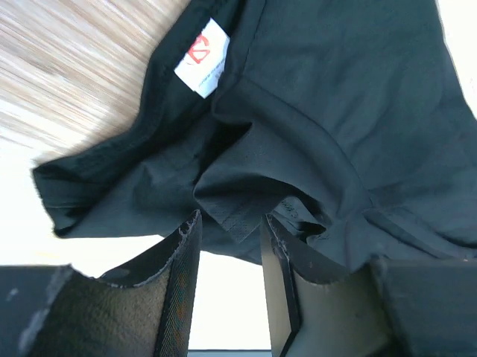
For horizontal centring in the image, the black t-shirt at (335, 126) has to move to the left.
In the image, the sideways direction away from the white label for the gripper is right.
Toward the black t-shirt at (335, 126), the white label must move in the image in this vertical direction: down.
